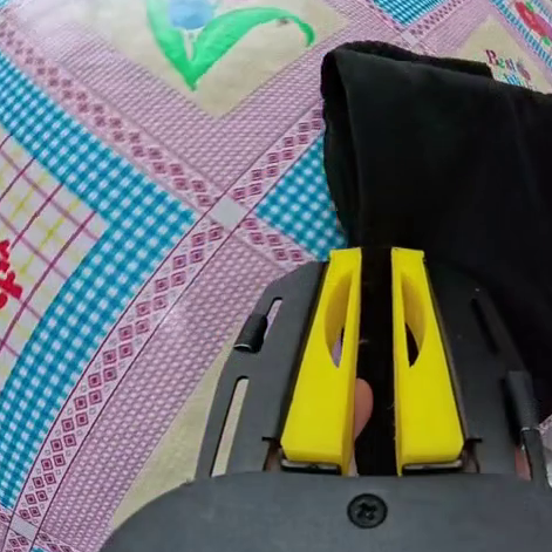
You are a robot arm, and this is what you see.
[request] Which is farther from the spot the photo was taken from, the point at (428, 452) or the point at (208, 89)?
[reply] the point at (208, 89)
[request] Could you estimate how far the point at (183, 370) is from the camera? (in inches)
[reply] 7.8 in
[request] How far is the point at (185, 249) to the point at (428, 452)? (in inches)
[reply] 6.9 in
